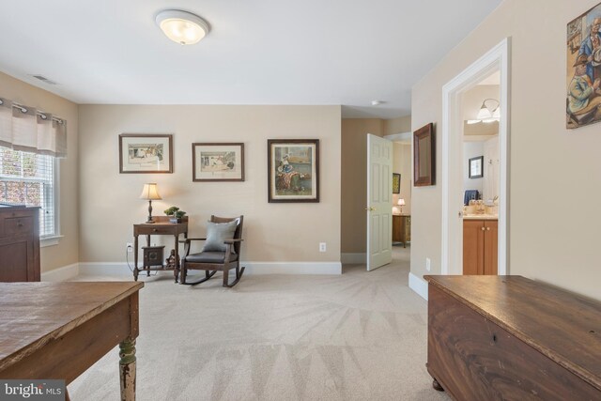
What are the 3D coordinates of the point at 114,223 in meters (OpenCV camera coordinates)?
(-2.62, 0.32, 3.95)

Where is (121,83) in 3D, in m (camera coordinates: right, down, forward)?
(-2.03, -1.34, 3.19)

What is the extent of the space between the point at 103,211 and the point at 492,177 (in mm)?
5196

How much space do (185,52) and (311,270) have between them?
2.98 meters

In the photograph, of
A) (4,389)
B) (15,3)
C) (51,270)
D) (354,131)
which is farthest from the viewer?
(354,131)

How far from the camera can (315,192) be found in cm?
397

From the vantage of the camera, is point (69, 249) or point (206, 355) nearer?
point (206, 355)

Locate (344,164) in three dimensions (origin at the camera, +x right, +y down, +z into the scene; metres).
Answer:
(0.73, -0.60, 4.70)

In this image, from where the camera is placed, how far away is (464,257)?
9.73 feet

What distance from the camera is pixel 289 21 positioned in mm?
2070

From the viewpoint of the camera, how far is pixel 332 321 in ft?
8.05

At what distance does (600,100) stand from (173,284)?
3.99 metres

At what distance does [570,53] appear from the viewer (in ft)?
4.53

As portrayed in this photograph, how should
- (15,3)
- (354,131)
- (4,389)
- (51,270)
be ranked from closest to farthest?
1. (4,389)
2. (15,3)
3. (51,270)
4. (354,131)

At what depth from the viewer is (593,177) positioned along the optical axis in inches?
50.6

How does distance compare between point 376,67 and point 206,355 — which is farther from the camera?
point 376,67

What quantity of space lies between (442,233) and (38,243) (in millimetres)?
3864

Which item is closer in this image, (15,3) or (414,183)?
(15,3)

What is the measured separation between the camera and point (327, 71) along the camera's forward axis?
2.91 meters

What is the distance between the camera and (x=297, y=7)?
1924mm

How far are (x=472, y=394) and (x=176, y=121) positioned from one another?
13.8 ft

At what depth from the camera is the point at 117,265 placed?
3945 millimetres

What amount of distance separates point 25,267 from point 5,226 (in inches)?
17.1
